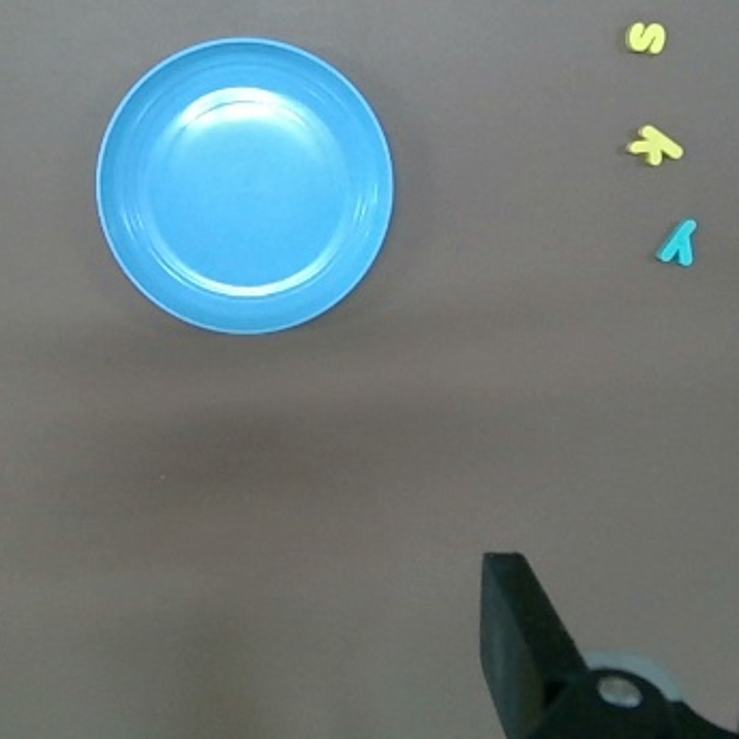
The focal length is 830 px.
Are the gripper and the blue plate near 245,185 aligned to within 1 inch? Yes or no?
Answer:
no
